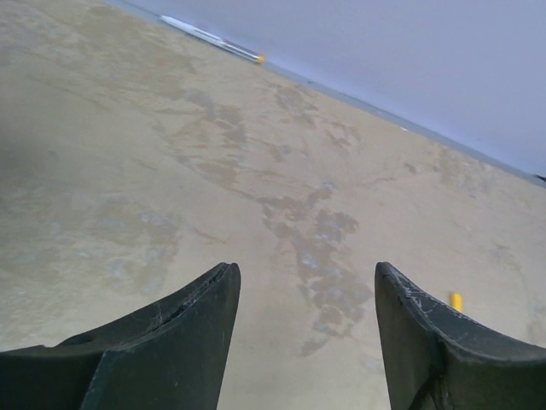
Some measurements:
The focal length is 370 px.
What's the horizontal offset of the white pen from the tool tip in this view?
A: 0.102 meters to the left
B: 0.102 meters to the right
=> A
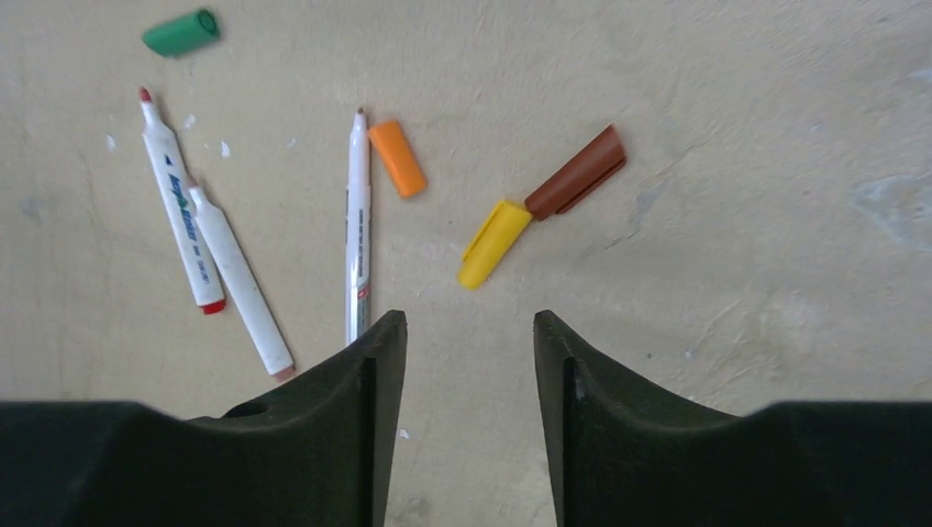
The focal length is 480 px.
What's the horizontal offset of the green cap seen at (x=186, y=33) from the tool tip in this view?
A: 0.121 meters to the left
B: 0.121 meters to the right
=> A
